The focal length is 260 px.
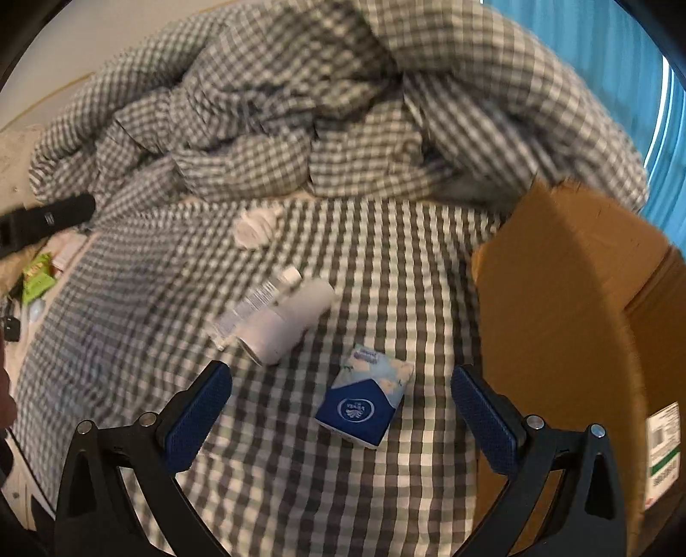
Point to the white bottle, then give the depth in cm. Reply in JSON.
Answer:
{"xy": [284, 321], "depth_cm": 22.1}

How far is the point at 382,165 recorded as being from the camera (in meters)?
0.33

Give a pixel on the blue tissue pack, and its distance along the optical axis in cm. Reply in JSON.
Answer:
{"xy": [365, 400], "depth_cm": 18.1}

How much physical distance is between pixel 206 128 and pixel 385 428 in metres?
0.47

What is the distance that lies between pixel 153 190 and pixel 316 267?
0.36 metres

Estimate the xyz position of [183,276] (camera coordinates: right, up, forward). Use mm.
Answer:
(-208, 15, 300)

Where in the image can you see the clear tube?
(253, 302)

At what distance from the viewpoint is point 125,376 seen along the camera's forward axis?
0.20 metres

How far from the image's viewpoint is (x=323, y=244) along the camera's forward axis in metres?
0.33

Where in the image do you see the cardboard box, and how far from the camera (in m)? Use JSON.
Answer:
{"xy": [570, 309], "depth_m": 0.100}

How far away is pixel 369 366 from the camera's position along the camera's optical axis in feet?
0.66

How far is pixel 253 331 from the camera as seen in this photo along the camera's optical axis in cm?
21.1

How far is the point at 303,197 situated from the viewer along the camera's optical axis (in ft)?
1.31

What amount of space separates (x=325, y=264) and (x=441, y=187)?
0.670 feet

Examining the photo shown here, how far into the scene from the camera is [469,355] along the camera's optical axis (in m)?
0.22

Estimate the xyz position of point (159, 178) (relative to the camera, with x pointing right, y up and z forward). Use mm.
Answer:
(-331, 196, 364)

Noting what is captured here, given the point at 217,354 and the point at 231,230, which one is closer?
the point at 217,354

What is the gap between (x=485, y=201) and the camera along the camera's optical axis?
0.34 meters

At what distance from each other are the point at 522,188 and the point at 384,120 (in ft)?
0.66

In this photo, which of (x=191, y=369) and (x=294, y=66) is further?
(x=294, y=66)
